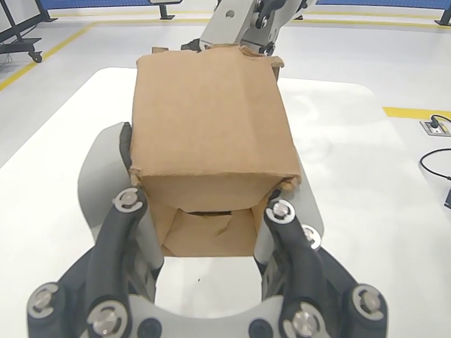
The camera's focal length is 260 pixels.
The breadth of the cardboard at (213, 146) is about 7 cm.
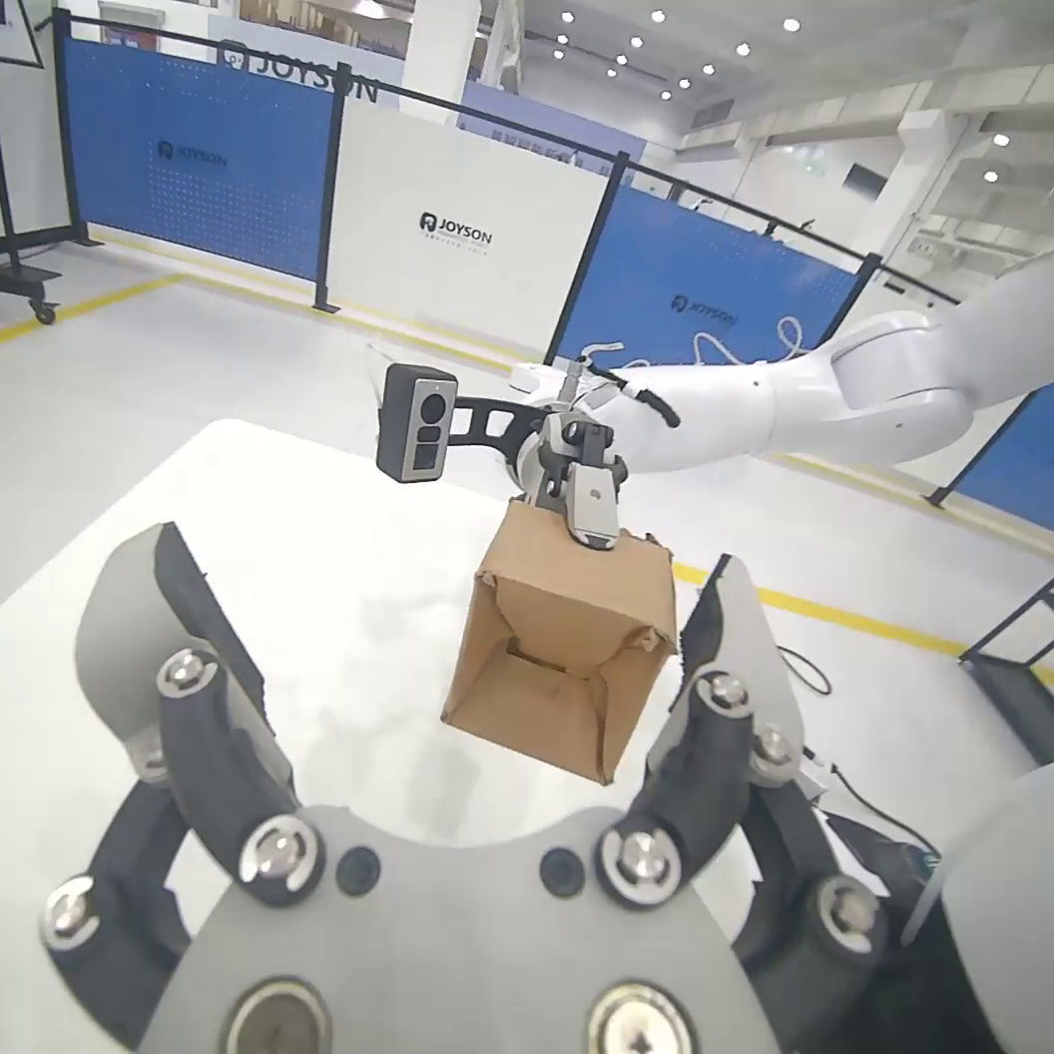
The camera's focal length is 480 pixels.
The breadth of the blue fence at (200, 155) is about 91 cm.
